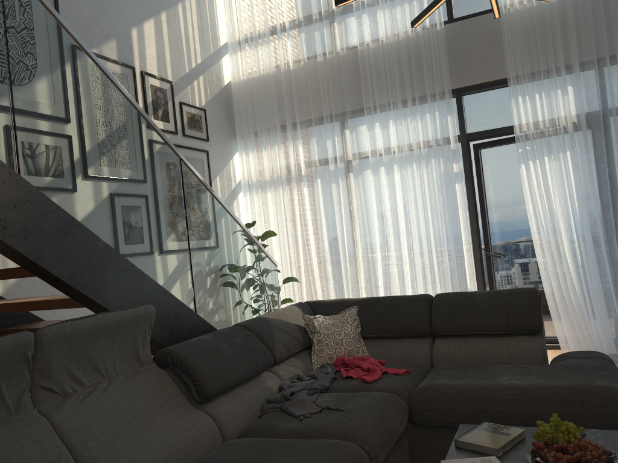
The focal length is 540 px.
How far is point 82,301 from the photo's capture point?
237cm

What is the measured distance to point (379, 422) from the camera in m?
2.31

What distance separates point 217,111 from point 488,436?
14.6 ft

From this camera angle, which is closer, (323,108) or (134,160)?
(134,160)

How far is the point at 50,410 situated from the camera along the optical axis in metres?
1.93

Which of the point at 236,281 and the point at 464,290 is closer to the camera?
the point at 236,281

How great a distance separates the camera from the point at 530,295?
3226 mm

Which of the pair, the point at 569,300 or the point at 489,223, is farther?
the point at 489,223

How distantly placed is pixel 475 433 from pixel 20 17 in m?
2.50

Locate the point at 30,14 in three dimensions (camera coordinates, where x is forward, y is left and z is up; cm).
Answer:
(226, 117, 92)

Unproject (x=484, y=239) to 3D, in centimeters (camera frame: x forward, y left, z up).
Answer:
(522, -171, -7)

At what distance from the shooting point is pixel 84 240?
2331 millimetres

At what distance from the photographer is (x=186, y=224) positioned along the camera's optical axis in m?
3.07

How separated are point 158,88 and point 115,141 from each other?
2.34m

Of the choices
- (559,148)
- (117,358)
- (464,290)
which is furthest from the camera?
(464,290)

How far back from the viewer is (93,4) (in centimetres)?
418

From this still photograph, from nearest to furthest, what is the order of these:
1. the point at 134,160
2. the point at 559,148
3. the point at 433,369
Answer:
the point at 134,160, the point at 433,369, the point at 559,148

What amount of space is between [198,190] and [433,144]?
2.57 meters

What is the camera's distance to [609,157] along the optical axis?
4.47 meters

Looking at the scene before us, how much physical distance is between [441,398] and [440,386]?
0.06 meters

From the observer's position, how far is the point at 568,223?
4.45 m

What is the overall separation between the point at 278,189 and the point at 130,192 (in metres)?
2.98

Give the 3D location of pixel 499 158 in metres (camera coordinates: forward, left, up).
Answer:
(5.15, -1.83, 0.71)
